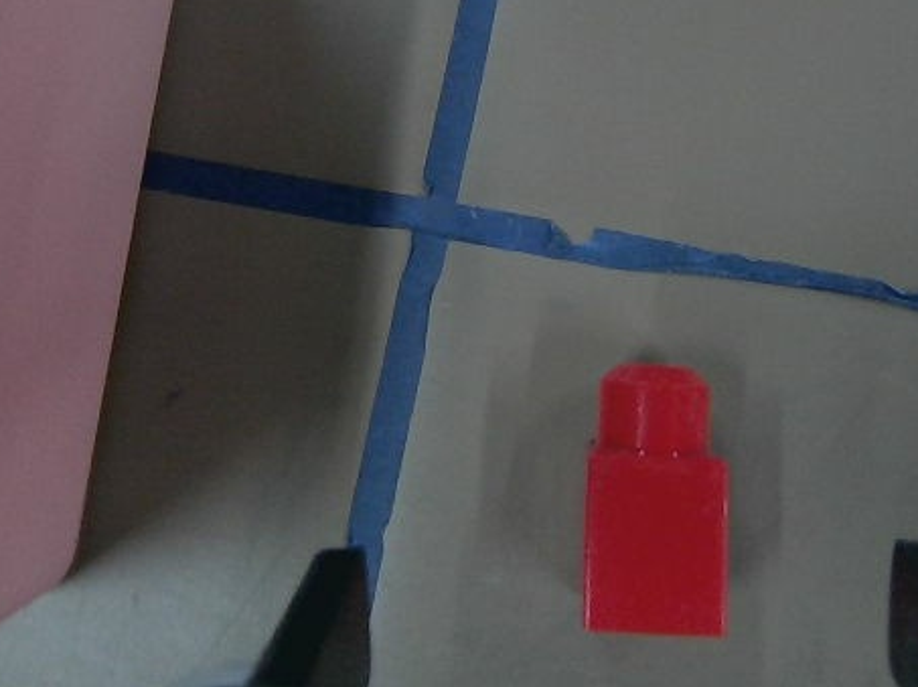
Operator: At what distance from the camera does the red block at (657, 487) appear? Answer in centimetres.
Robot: 20.7
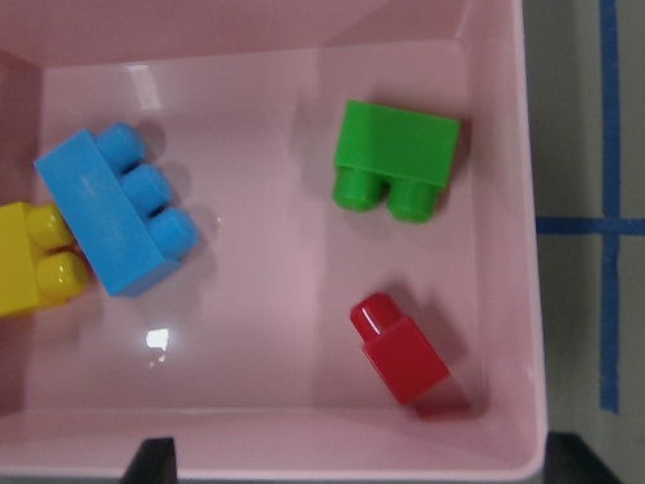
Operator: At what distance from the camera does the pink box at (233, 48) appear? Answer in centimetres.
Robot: 37.9
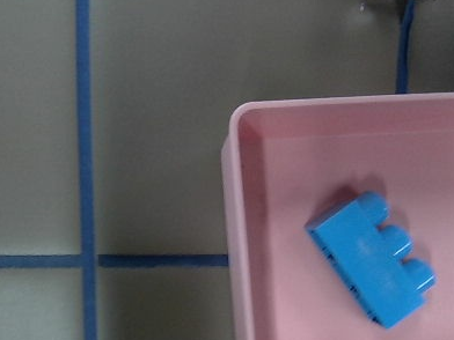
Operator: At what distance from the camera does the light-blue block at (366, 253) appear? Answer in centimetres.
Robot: 39.4
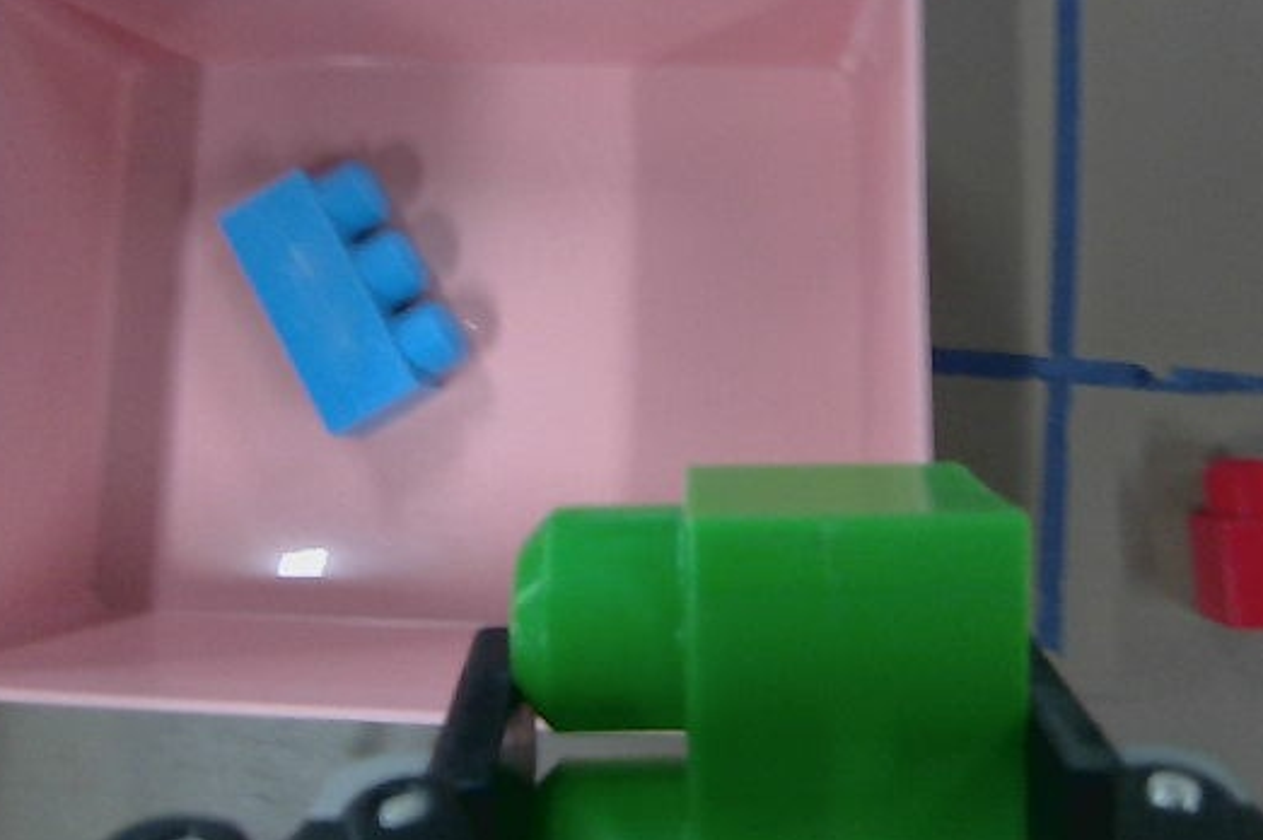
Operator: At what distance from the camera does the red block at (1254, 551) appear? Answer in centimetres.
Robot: 38.9
